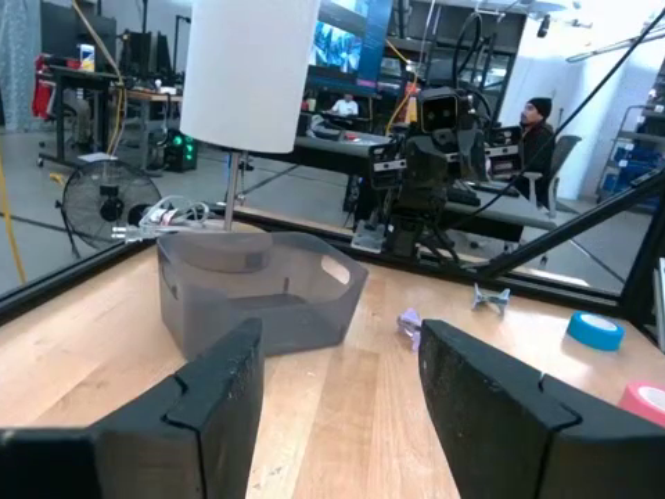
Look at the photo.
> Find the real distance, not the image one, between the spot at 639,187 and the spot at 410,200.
31.8cm
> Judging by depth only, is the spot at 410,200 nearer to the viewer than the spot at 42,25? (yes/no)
yes
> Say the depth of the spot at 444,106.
57.2cm
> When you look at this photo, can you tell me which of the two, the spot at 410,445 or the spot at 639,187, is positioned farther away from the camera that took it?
the spot at 639,187
